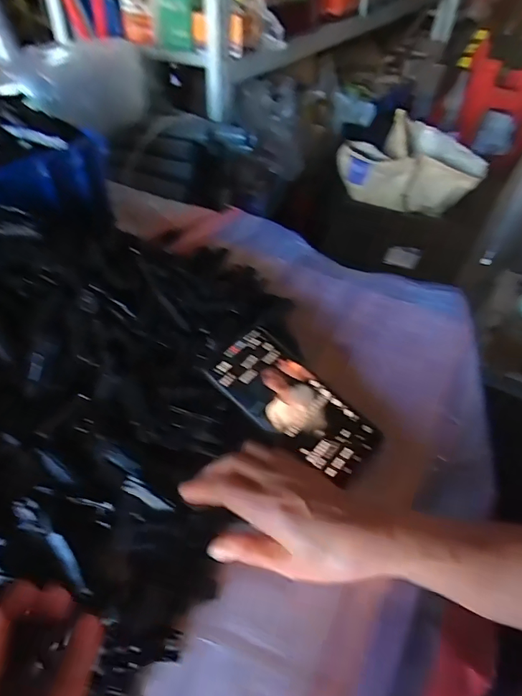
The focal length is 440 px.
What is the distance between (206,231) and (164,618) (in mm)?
489

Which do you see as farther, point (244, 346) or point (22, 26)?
point (22, 26)

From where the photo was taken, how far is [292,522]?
287mm

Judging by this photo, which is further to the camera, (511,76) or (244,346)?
(511,76)

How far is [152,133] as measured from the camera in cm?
85.3

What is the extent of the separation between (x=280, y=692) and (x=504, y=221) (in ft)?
3.44

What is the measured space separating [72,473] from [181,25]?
0.97 metres

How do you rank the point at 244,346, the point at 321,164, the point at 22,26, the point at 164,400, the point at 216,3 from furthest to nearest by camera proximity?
the point at 22,26
the point at 321,164
the point at 216,3
the point at 244,346
the point at 164,400

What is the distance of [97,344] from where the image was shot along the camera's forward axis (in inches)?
15.86

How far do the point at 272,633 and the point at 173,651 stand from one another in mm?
66

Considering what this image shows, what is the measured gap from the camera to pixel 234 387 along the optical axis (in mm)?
402

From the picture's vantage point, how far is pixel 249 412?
1.291ft

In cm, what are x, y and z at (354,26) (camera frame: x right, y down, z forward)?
(31.2, -106.8, 147.5)

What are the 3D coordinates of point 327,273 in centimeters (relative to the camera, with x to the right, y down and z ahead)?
(8.9, -10.0, 59.6)

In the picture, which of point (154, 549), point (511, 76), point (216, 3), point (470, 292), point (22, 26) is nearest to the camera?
point (154, 549)

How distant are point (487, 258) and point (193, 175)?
754mm

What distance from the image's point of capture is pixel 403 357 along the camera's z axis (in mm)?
501

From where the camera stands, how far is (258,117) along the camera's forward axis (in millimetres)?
1165

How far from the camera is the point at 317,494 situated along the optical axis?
0.30m

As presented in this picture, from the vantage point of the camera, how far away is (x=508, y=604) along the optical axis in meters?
0.32

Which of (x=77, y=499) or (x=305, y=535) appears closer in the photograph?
(x=305, y=535)

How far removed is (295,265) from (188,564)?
0.40 metres

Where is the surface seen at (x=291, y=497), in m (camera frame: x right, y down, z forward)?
(0.020, 0.099, 0.294)
